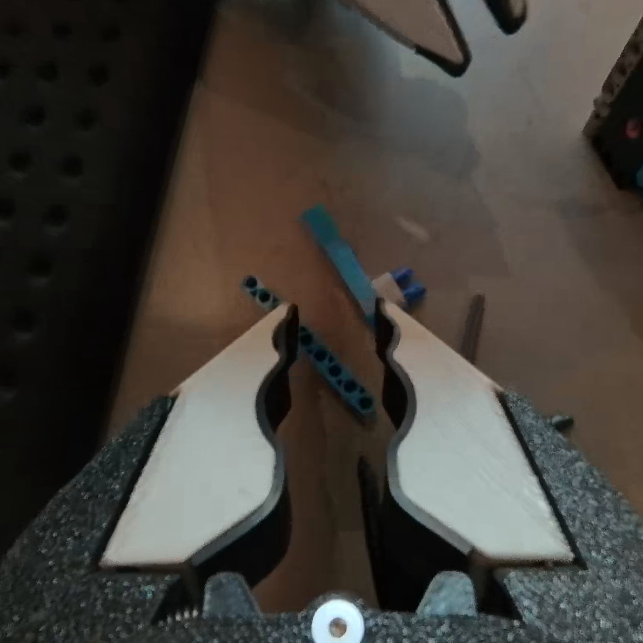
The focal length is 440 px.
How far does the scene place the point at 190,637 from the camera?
0.049 meters

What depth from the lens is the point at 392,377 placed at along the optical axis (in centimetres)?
10.2

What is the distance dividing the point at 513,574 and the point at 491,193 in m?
0.150

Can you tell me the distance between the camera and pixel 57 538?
66mm

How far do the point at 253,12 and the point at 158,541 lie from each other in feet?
0.772

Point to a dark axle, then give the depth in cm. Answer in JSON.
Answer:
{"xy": [473, 325], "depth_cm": 15.5}

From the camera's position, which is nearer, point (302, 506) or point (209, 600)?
point (209, 600)

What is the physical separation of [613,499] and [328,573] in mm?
106

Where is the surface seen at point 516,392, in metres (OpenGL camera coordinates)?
(0.070, -0.026, -0.150)

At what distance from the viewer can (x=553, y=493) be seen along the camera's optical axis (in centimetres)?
6.8

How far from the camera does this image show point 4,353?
0.163m

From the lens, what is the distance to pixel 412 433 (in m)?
0.082

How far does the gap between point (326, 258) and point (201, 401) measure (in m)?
0.098

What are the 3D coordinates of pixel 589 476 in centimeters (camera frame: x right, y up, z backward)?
(4.6, -2.7, -7.1)

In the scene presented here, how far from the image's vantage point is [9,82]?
199 millimetres

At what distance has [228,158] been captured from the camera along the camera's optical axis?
0.198 metres
